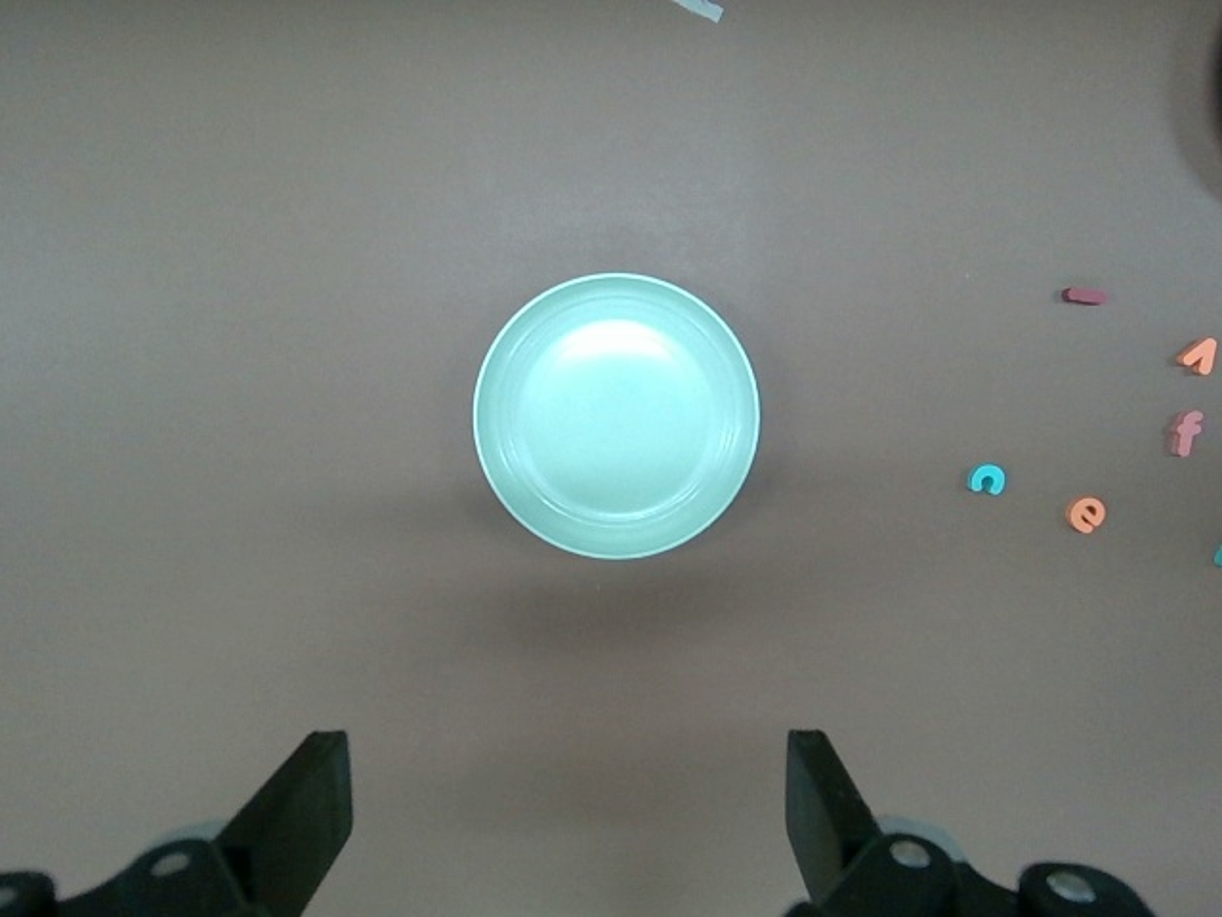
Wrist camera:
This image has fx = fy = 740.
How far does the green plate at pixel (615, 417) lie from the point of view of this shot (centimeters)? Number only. 53.0
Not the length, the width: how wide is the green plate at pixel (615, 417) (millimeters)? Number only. 198
